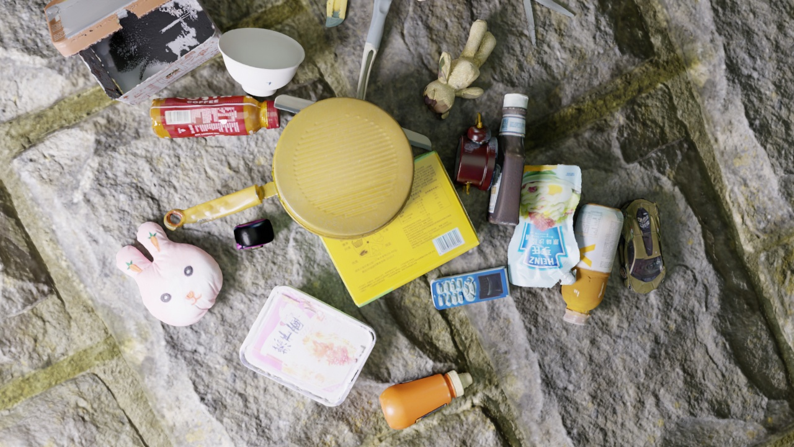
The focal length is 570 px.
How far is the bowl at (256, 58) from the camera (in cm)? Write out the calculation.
Edge pixels: (220, 52), (305, 53)
True size ≈ 12.0 cm
Size in the image = √((305 − 220)² + (53 − 52)²) = 85 px
Distance = focal length × true size / size in the image = 570 × 12.0 / 85 = 80.5 cm
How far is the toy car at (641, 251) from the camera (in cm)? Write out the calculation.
Edge pixels: (634, 199), (645, 293)
True size ≈ 15.2 cm
Size in the image = √((645 − 634)² + (293 − 199)²) = 95 px
Distance = focal length × true size / size in the image = 570 × 15.2 / 95 = 91.2 cm
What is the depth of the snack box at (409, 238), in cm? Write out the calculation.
Edge pixels: (332, 261), (458, 194)
True size ≈ 21.4 cm
Size in the image = √((458 − 332)² + (261 − 194)²) = 143 px
Distance = focal length × true size / size in the image = 570 × 21.4 / 143 = 85.3 cm
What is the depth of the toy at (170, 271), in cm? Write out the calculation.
Edge pixels: (121, 247), (203, 316)
True size ≈ 15.7 cm
Size in the image = √((203 − 121)² + (316 − 247)²) = 107 px
Distance = focal length × true size / size in the image = 570 × 15.7 / 107 = 83.6 cm
